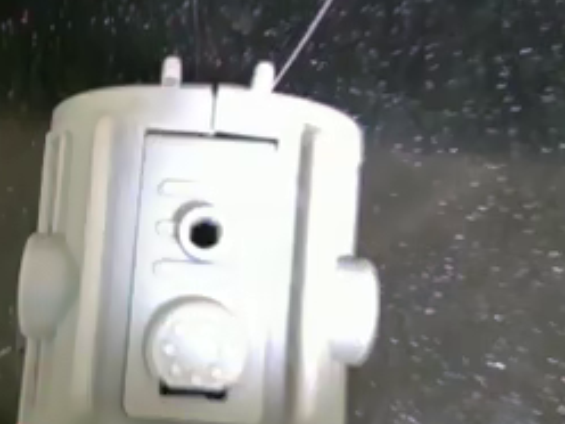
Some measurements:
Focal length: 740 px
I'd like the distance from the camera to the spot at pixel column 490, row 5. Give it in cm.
19.1
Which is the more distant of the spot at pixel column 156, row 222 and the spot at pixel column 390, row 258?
spot at pixel column 390, row 258
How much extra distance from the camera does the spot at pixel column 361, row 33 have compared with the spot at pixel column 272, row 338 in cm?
8.8
